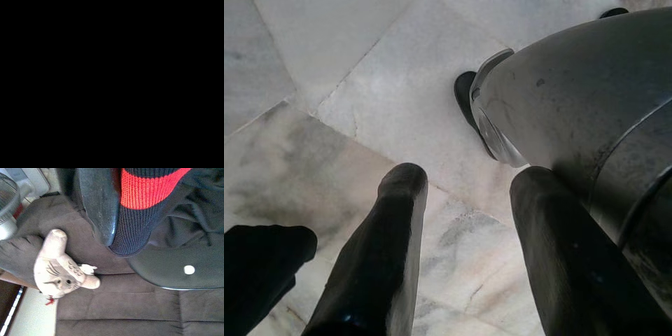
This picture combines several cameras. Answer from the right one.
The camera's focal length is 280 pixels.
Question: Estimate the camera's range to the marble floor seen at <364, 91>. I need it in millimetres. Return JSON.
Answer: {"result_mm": 555}

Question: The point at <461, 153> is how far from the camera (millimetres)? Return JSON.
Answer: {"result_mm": 593}

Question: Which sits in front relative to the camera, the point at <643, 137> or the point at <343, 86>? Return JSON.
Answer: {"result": "point at <643, 137>"}

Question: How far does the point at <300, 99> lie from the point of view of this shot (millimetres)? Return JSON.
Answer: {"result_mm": 559}

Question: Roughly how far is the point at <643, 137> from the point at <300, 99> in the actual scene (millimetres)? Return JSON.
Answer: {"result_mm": 618}

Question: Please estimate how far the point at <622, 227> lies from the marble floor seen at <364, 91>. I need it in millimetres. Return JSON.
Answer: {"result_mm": 556}

